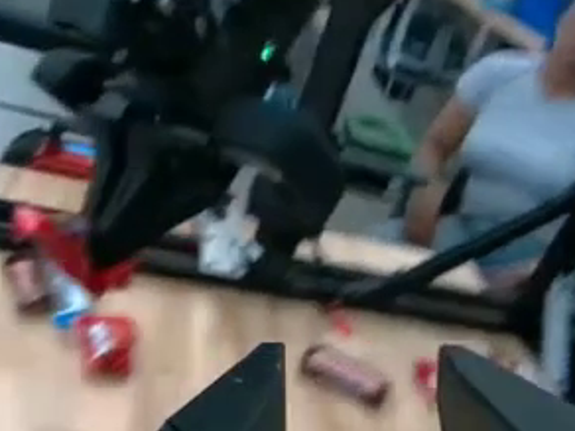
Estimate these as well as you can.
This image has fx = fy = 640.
[request] Taking depth into account, what's the distance between the point at 562,174 and the point at 292,382?
[reply] 99.9 cm.
[request] the depth at the point at 223,408?
[reply] 7.8 cm.
[request] Checking: how far is the point at 89,8 from my camera right now?
[reply] 26.8 cm.
[request] Which is closer to where the photo was taken from, the point at 284,126 or the point at 292,382?
[reply] The point at 284,126.
